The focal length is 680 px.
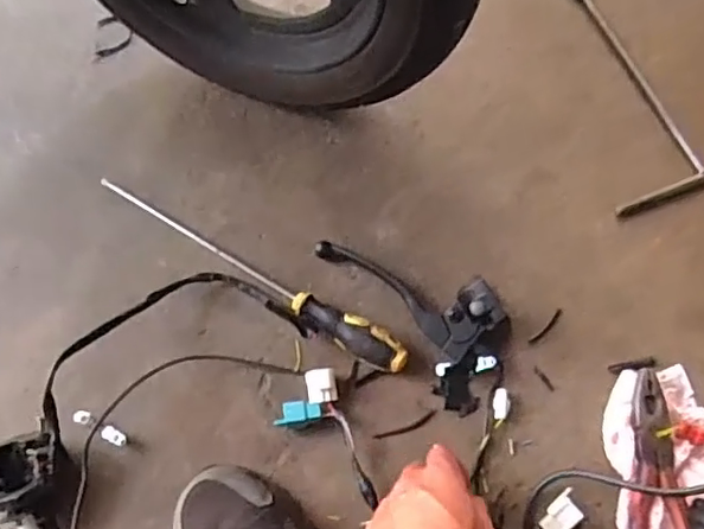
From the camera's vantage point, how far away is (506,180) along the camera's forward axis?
2.207 ft

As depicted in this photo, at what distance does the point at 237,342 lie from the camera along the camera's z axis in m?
0.62

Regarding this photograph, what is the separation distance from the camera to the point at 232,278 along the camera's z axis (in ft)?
2.09

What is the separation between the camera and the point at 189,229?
65.8cm

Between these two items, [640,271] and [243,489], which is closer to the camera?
[243,489]

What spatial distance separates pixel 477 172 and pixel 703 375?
276 mm

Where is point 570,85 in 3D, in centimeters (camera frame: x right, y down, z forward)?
(22.6, -18.4, 70.3)

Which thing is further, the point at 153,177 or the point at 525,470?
the point at 153,177

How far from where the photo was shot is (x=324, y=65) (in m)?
0.60

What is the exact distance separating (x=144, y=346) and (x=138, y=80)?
0.30 m

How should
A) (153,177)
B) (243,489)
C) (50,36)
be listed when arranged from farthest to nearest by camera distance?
(50,36), (153,177), (243,489)

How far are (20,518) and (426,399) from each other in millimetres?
340

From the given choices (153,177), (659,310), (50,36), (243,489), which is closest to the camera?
(243,489)

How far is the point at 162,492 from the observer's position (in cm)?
57.4

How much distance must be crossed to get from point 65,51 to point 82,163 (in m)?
0.14

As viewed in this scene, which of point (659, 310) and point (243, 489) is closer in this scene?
point (243, 489)

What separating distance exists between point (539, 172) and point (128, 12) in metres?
0.42

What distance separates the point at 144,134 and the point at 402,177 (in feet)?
0.90

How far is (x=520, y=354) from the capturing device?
605 millimetres

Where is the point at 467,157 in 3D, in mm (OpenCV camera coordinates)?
(116, -108, 686)

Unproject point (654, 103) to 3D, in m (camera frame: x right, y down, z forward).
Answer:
(0.312, -0.166, 0.702)

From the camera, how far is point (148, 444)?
0.58 m

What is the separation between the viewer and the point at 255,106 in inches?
28.14
